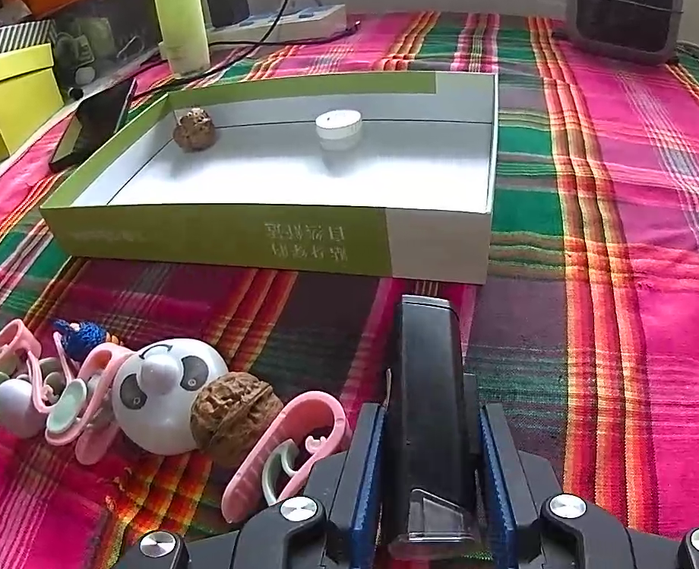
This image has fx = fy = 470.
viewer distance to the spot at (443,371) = 112 millimetres
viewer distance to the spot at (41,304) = 224 millimetres
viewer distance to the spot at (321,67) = 399 millimetres
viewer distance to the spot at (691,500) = 103 millimetres
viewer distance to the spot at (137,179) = 295 millimetres
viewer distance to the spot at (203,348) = 161 millimetres
